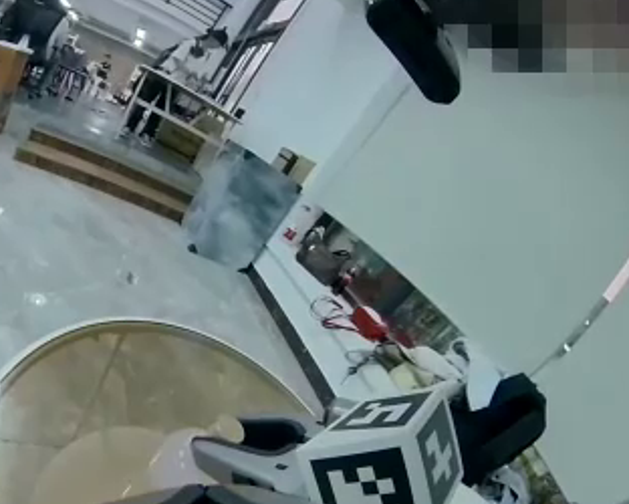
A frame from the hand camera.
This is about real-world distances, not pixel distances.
### Next, the distance between point 190,253 and point 174,347. Round it.
1.7 m

### Roughly how far is point 404,474 from point 361,105 in the actual scene? Round it.
2.5 m

### For this image, determine the depth of point 224,128. Round it.
3.6 m

